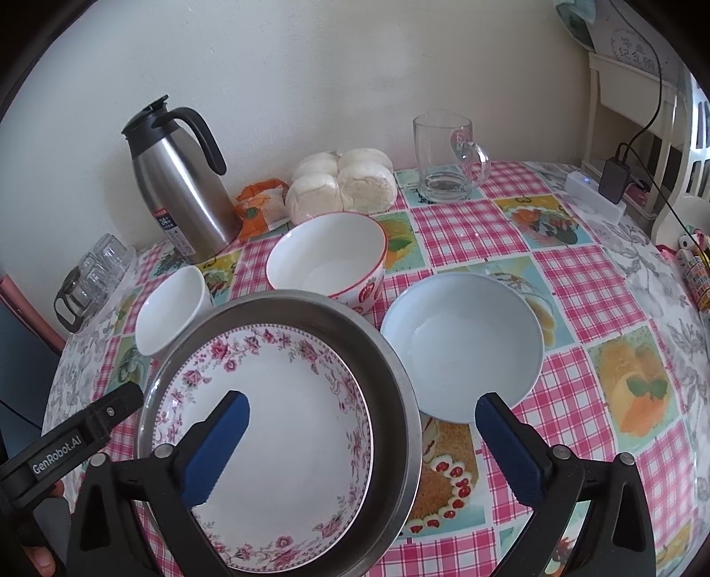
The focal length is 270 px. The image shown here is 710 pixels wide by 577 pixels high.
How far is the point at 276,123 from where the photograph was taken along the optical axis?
382 millimetres

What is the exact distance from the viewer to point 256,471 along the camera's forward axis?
6.51 inches

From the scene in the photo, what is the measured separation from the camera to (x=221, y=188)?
1.212 feet

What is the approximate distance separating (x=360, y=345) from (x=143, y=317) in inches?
10.81

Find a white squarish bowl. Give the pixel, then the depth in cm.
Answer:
(171, 311), 29.1 cm

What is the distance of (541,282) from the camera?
0.241m

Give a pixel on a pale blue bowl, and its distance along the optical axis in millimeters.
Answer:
(461, 341), 201 millimeters

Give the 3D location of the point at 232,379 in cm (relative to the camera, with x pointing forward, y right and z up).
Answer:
(20.6, -10.6, -5.6)

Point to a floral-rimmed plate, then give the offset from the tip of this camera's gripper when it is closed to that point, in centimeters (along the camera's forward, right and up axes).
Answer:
(283, 399), offset (6.5, -5.9, -2.9)

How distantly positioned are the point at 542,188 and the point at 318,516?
50.0 cm

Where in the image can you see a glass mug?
(444, 157)

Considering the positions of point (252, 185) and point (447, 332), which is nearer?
point (447, 332)

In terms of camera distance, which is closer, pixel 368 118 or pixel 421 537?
pixel 421 537

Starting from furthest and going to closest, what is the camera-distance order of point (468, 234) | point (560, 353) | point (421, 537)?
point (468, 234) → point (560, 353) → point (421, 537)

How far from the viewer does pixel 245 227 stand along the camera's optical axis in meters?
0.361

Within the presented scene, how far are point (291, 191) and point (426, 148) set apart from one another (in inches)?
7.28

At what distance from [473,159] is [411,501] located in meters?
0.362

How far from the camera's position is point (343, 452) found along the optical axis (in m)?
0.158

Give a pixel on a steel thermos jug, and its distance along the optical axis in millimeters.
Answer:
(183, 177), 295 millimeters

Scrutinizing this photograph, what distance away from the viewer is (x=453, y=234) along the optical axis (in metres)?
0.302

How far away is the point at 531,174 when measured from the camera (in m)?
0.358

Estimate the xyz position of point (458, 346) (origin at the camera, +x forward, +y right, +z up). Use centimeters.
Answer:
(20.0, 7.6, -2.6)

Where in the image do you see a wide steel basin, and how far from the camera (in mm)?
[394, 368], 159 mm
